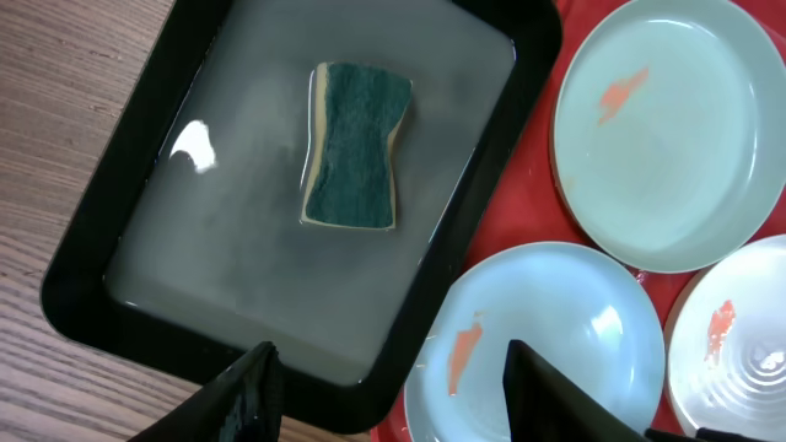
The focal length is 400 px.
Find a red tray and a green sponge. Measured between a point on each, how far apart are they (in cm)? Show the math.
Red tray: at (528, 216), depth ≈ 27.0 cm
Green sponge: at (361, 93), depth ≈ 21.5 cm
Difference in the image plane ≈ 12.7 cm
Depth difference = 27.0 − 21.5 = 5.5 cm
Straight-line distance = √(difference in the image plane² + depth difference²) = √(12.7² + 5.5²) = 13.8 cm
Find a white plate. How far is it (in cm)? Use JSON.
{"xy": [669, 128], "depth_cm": 28.2}
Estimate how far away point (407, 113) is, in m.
0.25
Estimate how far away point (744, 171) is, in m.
0.29
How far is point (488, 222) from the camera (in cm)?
26.5
